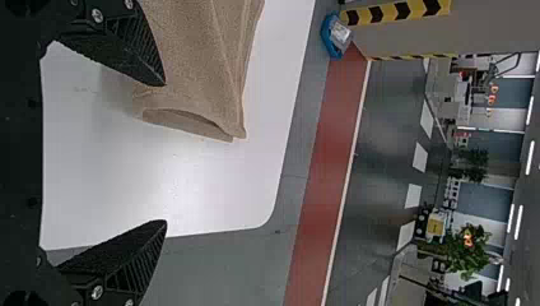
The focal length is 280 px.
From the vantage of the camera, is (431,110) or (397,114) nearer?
(397,114)

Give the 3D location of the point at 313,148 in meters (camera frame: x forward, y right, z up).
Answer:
(2.266, 0.325, 0.027)

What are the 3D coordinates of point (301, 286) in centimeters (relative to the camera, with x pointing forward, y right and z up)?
(245.0, 24.0, -119.5)

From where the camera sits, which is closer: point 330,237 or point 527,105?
point 330,237

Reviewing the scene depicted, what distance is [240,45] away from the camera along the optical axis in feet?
1.146

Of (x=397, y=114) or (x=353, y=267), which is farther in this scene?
(x=397, y=114)

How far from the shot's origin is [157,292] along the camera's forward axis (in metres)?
1.252

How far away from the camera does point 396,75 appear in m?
3.999

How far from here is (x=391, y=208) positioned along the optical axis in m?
4.917

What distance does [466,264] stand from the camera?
709.0 centimetres

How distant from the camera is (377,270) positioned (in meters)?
4.739

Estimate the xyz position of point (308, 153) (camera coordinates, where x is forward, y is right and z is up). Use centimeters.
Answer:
(220.9, 27.6, -1.4)

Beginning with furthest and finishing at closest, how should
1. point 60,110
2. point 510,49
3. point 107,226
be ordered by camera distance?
point 510,49 → point 107,226 → point 60,110

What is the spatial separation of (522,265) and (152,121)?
1125.9 cm

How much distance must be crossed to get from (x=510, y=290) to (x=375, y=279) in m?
7.621

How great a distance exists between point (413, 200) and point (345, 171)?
4779 millimetres

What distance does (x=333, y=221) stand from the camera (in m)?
2.821

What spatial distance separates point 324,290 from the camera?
9.581 feet

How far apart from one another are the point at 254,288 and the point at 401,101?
12.513ft

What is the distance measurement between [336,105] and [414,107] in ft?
11.691

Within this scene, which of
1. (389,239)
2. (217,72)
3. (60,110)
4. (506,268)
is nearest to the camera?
(60,110)

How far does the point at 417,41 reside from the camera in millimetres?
2313

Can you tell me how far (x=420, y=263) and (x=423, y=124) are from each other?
4.352 m
